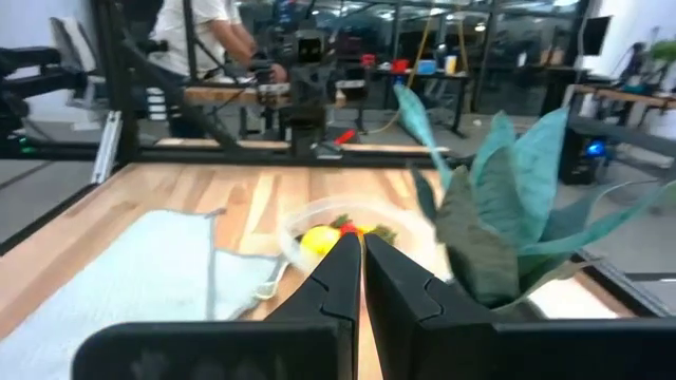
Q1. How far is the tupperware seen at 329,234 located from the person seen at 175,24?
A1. 180.6cm

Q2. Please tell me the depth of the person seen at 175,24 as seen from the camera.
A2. 175.0cm

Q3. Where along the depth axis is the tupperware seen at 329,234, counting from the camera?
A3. 41.2cm

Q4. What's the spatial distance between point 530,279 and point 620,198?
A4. 360.3cm

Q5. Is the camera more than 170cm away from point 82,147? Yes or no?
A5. no

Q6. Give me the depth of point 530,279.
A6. 22.7cm

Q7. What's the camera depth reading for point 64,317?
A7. 31.8cm

